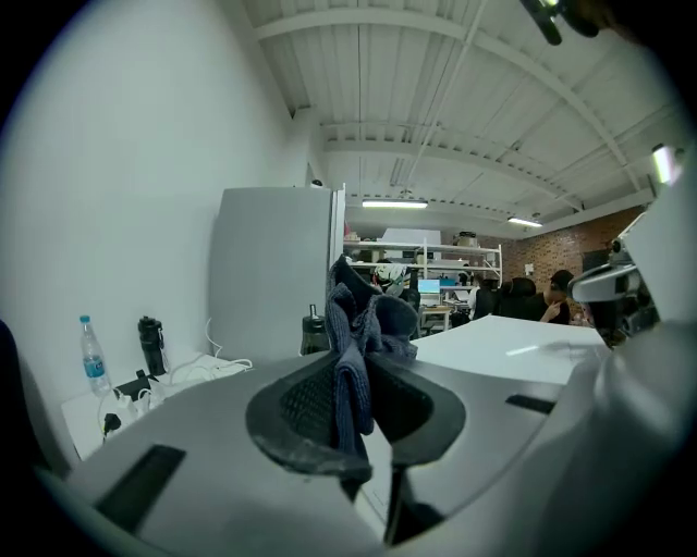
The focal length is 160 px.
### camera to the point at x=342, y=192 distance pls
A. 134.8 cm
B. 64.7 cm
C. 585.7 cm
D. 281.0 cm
B

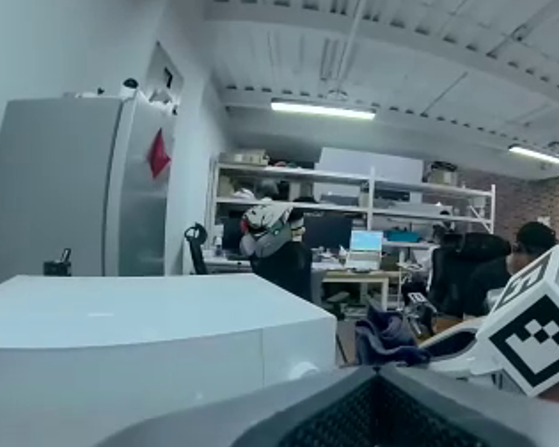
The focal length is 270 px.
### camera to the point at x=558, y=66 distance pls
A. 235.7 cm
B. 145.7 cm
B

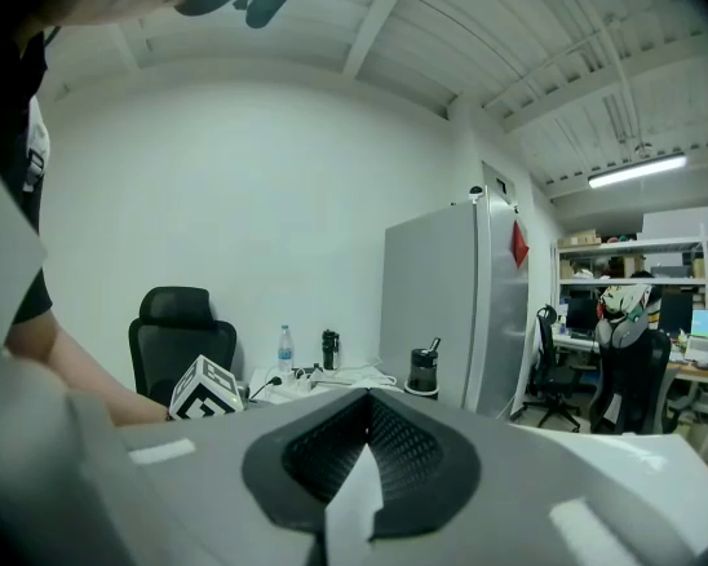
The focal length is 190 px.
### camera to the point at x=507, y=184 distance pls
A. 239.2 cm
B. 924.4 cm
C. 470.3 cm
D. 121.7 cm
D

